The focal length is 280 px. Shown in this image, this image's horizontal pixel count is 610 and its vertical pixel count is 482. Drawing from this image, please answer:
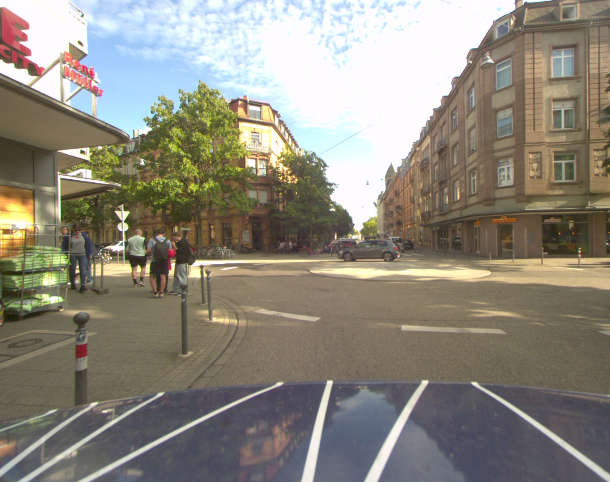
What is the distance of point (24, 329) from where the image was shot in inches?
218

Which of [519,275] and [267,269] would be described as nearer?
[519,275]

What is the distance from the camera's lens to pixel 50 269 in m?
5.94

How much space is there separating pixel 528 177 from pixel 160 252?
70.8 feet

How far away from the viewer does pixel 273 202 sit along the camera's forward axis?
108 feet

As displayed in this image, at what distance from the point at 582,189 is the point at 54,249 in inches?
1030

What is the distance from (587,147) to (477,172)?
6596mm

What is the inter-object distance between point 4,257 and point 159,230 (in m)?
40.8

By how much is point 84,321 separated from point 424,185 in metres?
41.2

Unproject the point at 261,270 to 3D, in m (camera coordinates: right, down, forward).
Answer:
(-2.21, 1.56, 15.11)

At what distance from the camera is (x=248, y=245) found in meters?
33.0

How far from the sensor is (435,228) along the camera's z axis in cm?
3171

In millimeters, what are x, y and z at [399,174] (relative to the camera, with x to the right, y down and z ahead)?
(21043, -14539, 60239)

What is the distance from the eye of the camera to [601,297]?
658cm

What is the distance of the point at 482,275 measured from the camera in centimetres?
1050

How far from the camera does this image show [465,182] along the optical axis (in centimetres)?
2387

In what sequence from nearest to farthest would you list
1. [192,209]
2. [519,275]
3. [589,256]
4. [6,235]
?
[6,235]
[519,275]
[589,256]
[192,209]

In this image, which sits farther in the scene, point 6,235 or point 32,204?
point 32,204

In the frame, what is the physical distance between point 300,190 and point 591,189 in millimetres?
21863

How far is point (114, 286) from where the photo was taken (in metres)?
10.4

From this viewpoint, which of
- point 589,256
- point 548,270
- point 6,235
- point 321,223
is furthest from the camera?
point 321,223

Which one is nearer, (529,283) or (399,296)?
(399,296)

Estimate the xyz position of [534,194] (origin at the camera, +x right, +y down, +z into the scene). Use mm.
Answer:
(15221, -3041, 17299)
